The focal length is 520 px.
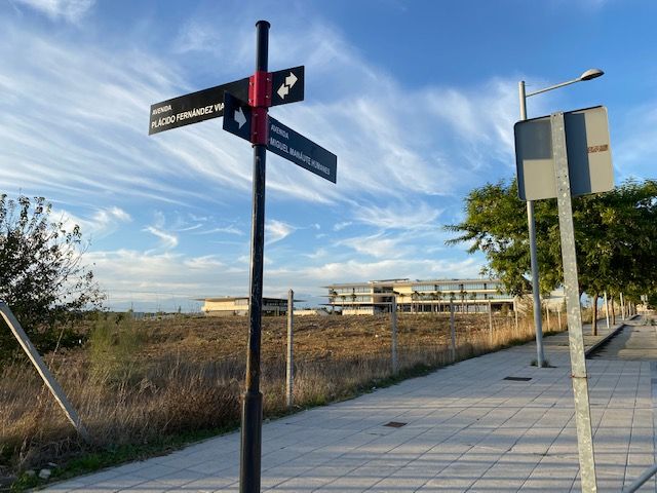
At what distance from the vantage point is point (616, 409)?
7934 mm

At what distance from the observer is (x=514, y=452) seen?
18.4ft

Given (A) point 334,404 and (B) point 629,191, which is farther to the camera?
(B) point 629,191

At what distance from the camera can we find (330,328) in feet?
132

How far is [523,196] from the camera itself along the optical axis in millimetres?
3486

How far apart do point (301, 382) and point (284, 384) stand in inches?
29.6

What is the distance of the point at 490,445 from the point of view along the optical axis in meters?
5.90

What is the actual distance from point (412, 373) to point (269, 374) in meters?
3.30

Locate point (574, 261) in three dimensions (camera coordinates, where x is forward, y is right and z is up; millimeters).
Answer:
(3102, 1465, -89)

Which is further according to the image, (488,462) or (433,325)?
(433,325)

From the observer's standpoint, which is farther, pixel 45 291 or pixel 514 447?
pixel 45 291

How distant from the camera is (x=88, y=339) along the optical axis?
10102 millimetres

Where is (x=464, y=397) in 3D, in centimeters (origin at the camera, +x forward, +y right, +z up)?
(900, 235, -262)

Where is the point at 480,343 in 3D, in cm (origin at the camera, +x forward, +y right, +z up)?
(1762, 516, -329)

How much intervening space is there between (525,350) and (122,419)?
49.5 ft

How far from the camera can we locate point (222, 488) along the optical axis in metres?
4.50

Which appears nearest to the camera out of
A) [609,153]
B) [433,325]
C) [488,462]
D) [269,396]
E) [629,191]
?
[609,153]

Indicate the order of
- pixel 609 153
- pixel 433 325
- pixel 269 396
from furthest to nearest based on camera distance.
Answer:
pixel 433 325
pixel 269 396
pixel 609 153

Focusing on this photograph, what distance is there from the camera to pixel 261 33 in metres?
3.94

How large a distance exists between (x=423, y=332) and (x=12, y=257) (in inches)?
1059

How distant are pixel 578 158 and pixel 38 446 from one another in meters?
5.55

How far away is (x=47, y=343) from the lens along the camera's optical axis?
9547 millimetres

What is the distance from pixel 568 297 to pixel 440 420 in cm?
461
